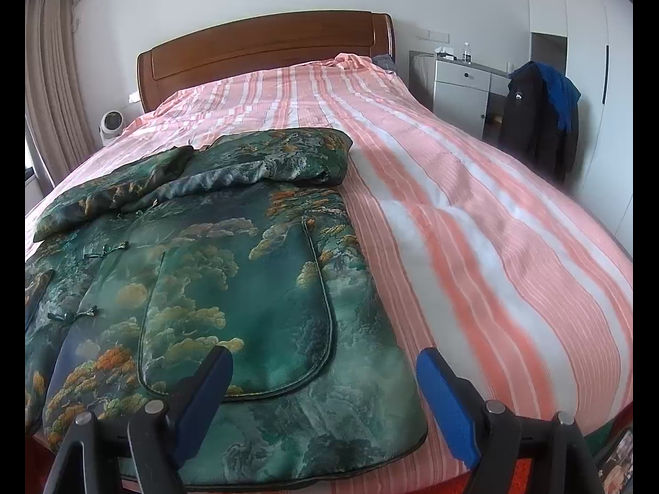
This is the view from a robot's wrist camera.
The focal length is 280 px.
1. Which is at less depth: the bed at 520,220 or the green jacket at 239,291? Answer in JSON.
{"answer": "green jacket"}
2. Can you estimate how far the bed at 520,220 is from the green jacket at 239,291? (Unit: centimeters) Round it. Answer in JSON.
{"answer_cm": 33}
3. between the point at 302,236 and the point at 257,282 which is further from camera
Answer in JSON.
{"answer": "point at 302,236"}
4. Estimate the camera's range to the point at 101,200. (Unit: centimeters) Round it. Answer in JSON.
{"answer_cm": 30}
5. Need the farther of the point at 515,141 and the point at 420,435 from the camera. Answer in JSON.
{"answer": "point at 515,141"}
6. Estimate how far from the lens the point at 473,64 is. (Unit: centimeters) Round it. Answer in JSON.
{"answer_cm": 137}
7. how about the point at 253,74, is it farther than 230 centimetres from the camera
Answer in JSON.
{"answer": false}
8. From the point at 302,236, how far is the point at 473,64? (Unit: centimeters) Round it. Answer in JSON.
{"answer_cm": 196}
